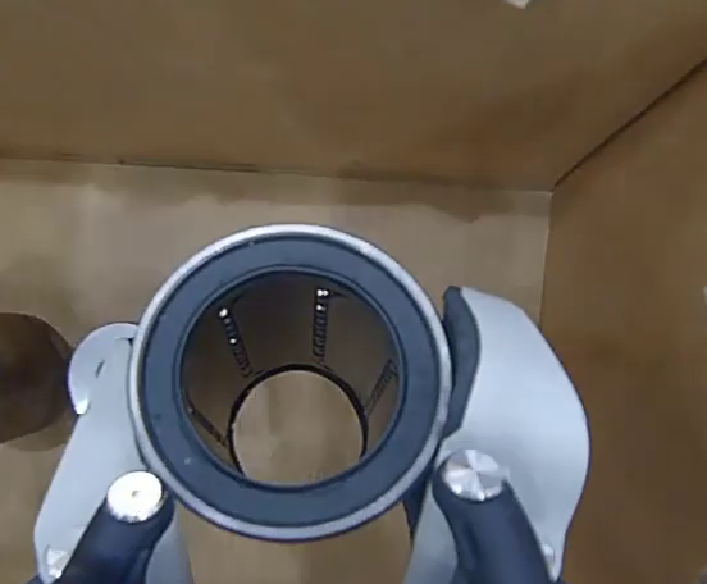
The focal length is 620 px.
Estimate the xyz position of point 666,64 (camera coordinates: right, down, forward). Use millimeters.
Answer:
(62, -46, 127)

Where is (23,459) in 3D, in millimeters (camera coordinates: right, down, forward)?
(-141, 70, 243)

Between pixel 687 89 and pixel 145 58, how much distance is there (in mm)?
120

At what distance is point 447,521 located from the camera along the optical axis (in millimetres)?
78

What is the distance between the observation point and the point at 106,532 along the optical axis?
0.081 meters

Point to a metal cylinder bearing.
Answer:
(293, 384)

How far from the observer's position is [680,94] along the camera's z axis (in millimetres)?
137

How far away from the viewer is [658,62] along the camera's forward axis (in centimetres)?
12.6

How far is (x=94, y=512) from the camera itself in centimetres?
8.6

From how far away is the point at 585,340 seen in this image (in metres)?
0.188

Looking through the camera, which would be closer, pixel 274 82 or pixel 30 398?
pixel 274 82

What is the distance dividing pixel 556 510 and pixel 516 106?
4.20 inches

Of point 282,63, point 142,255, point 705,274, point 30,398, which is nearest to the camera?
point 705,274

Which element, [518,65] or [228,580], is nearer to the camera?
[518,65]

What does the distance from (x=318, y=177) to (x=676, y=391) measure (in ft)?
0.517

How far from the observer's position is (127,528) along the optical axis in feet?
0.268

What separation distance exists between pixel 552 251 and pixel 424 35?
0.127m

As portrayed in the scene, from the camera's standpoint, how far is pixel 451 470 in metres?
0.079
